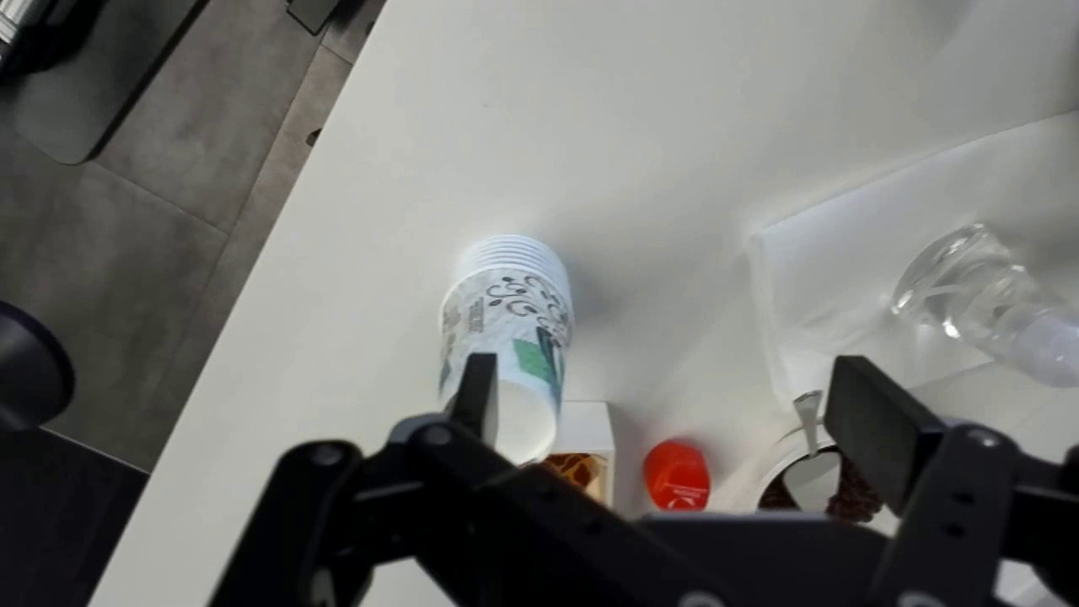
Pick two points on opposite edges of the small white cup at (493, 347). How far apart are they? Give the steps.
True size ≈ 6.8 cm
Endpoints: (442, 342), (563, 354)
Size in the image = √((563 - 442)² + (354 - 342)²) = 122 px
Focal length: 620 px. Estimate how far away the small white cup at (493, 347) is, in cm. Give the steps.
Depth = focal length · true size / size in the image = 620 · 6.8 / 122 = 34.6 cm
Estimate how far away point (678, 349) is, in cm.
48.7
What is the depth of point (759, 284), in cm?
46.1
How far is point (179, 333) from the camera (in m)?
1.409
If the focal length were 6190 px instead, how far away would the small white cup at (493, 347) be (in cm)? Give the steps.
Depth = focal length · true size / size in the image = 6190 · 6.8 / 122 = 345.0 cm
